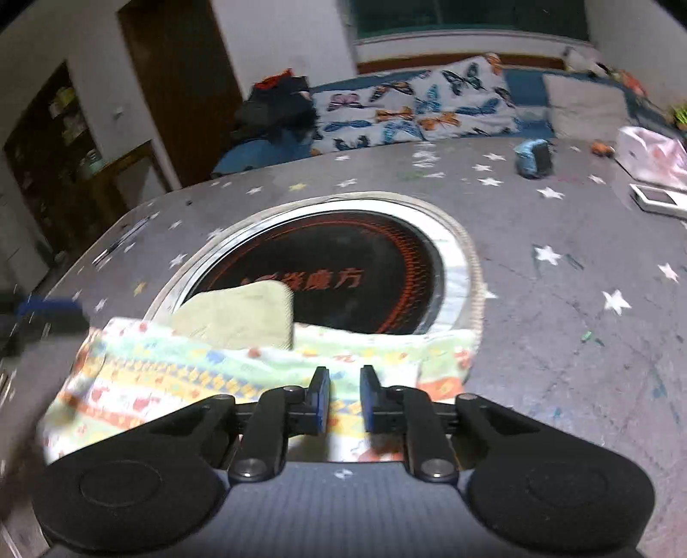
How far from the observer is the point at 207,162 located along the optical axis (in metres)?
2.24

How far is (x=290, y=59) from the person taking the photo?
1624 mm

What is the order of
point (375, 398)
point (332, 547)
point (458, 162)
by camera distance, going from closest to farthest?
point (332, 547) < point (375, 398) < point (458, 162)

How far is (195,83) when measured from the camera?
70.54 inches

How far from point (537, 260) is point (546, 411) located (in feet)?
0.42

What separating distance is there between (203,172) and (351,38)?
1556 mm

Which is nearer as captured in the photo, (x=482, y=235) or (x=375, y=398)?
(x=375, y=398)

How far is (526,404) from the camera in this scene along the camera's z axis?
0.14 m

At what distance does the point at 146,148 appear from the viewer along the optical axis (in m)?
2.10

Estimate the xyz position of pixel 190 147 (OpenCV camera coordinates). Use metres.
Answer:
(-1.226, -1.194, 2.167)

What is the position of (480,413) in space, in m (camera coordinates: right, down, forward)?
(0.037, 0.032, 0.077)

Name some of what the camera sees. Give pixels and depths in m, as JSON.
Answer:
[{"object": "round black cooktop", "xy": [344, 275], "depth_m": 0.258}, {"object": "gray star tablecloth", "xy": [558, 326], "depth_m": 0.167}, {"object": "butterfly pillow", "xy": [412, 107], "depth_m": 1.508}, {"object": "patterned cloth", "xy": [180, 378], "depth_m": 0.179}]

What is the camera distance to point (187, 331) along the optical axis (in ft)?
0.76

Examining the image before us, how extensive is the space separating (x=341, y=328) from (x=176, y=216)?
423mm

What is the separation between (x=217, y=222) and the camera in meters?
0.40

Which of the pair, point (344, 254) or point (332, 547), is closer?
point (332, 547)

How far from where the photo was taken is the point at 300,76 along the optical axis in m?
1.64

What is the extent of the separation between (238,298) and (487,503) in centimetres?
22.7
